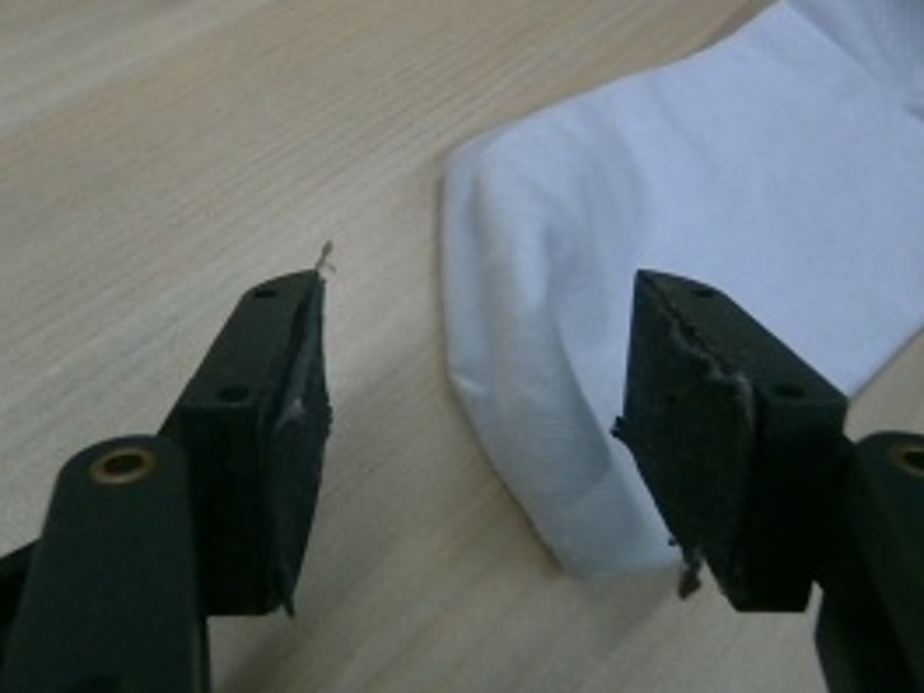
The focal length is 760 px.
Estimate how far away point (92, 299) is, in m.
0.130
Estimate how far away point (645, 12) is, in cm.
20.3
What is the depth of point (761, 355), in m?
0.078
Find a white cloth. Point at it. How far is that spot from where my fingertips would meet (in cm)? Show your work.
Where the fingertips would meet: at (484, 327), depth ≈ 11.4 cm
White cloth: at (834, 169), depth ≈ 18.6 cm
Forward = object depth - fingertip depth = 18.6 - 11.4 = 7.2 cm
Right of the fingertips ≈ 9.3 cm
Down from the fingertips ≈ -3.4 cm
Straight-line distance = √(forward² + right² + down²) = √(7.2² + 9.3² + (-3.4)²) = 12.2 cm
